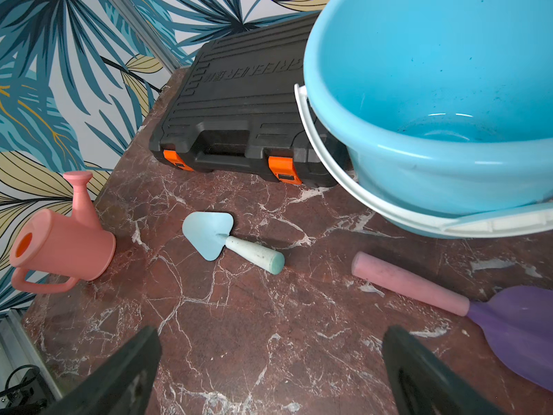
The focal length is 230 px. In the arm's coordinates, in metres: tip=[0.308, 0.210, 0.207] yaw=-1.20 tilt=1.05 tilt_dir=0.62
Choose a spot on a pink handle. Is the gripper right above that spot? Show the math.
Pink handle: pixel (412, 284)
Where the gripper would land: (342, 348)
Gap right in the image ≈ 0.078 m
Gap up in the image ≈ 0.050 m
Image right, in the arm's axes = (cos(yaw), sin(yaw)) = (cos(-1.20), sin(-1.20)) = (0.362, -0.932)
Image up, in the arm's axes = (-sin(yaw), cos(yaw)) = (0.932, 0.362)
Move = gap right · image right + gap up · image up = 0.078 · (0.362, -0.932) + 0.050 · (0.932, 0.362) = (0.075, -0.055) m
Goal = tip + move = (0.308, 0.210) + (0.075, -0.055) = (0.383, 0.155) m
Length of the move = √(0.075² + (-0.055)²) = 0.093 m
Lined up (within 0.02 m)? 0.093 ≥ 0.02, so no
